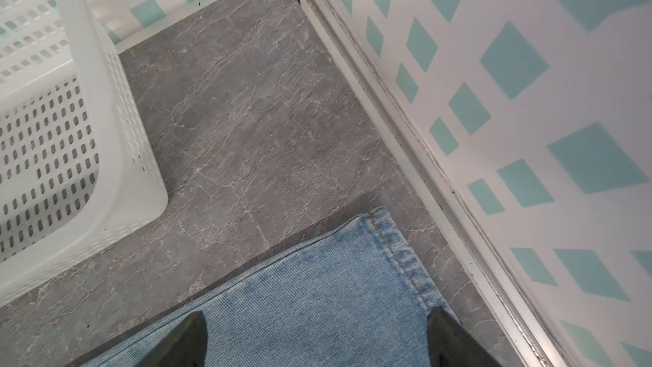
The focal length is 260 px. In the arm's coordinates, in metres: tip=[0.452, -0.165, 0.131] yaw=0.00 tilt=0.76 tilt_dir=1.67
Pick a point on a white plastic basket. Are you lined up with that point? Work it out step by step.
White plastic basket: at (57, 184)
Where the gripper would land if lowered vertically: (328, 301)
Error right in the picture ≈ -0.257 m
Error up in the picture ≈ 0.093 m
Picture right, in the arm's axes = (cos(yaw), sin(yaw)) = (cos(0.00), sin(0.00)) = (1.000, 0.000)
Picture up, in the arm's axes = (-sin(yaw), cos(yaw)) = (0.000, 1.000)
Move = error right · picture right + error up · picture up = -0.257 · (1.000, 0.000) + 0.093 · (0.000, 1.000) = (-0.257, 0.093) m
Goal = tip + move = (0.452, -0.165) + (-0.257, 0.093) = (0.195, -0.072) m
Distance to move = √((-0.257)² + 0.093²) = 0.273 m
Lined up (within 0.02 m)? 0.273 ≥ 0.02, so no
